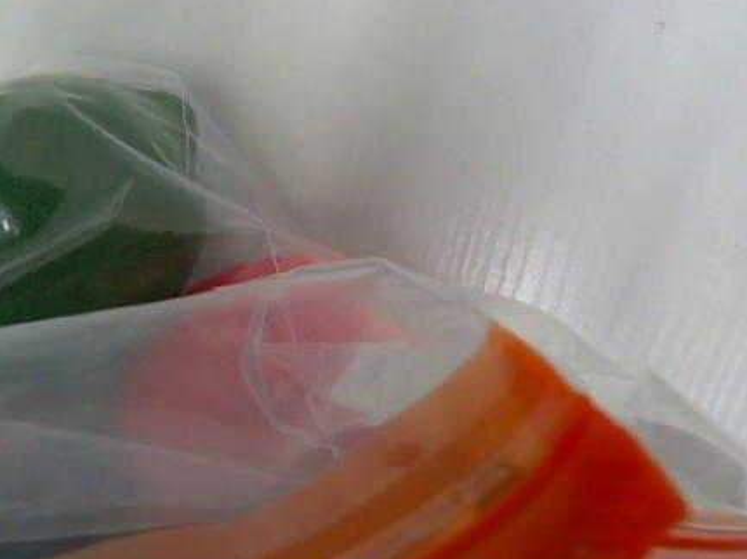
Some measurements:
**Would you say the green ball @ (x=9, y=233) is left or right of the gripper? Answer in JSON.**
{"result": "left"}

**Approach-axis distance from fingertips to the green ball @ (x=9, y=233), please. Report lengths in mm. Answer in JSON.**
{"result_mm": 24}

